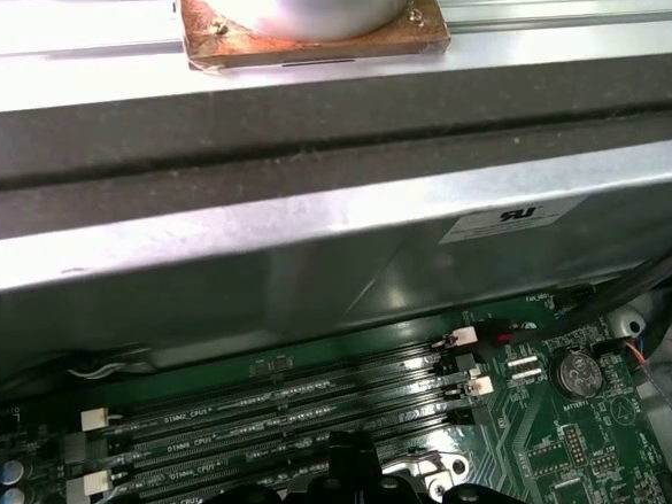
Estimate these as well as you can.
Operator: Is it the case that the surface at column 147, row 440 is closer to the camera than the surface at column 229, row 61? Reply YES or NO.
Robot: YES.
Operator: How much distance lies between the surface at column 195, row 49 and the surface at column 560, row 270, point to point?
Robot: 21.3 centimeters.
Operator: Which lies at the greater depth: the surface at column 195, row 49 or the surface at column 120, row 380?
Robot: The surface at column 195, row 49.
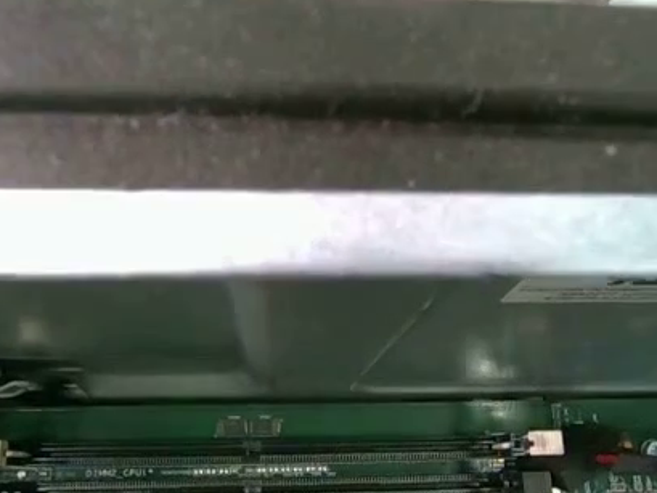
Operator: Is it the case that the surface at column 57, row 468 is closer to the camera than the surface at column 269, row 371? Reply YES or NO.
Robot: NO.
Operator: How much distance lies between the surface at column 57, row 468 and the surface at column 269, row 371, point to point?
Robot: 7.0 centimeters.
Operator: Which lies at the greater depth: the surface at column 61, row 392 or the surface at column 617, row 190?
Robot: The surface at column 61, row 392.
